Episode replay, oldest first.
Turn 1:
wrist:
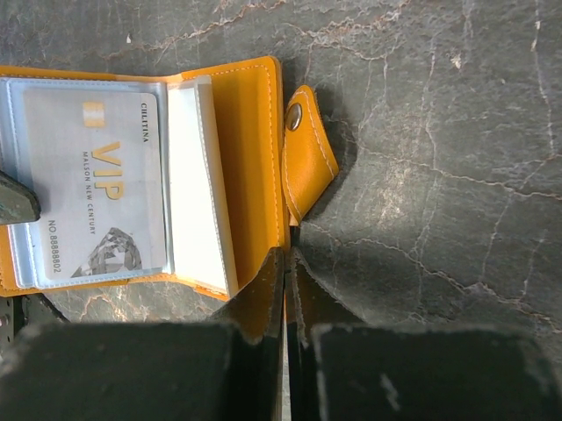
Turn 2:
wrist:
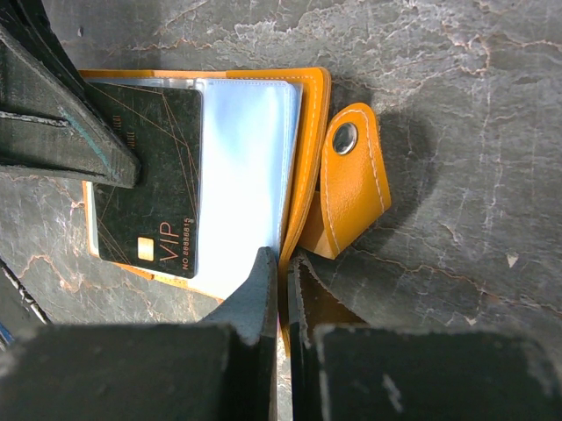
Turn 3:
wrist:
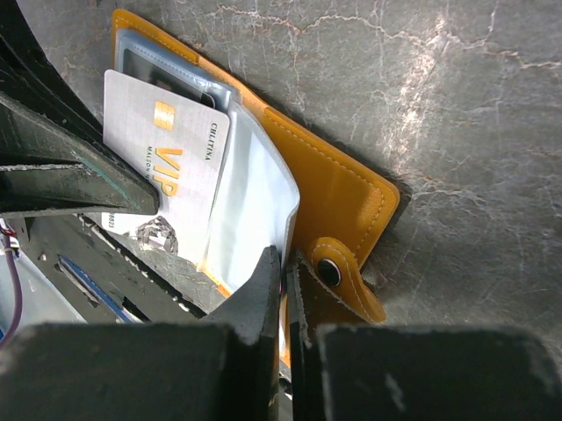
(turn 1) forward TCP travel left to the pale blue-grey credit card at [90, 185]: 3.3 cm.
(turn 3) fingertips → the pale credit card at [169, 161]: 6.5 cm.
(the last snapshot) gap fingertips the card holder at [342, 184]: 3.9 cm.
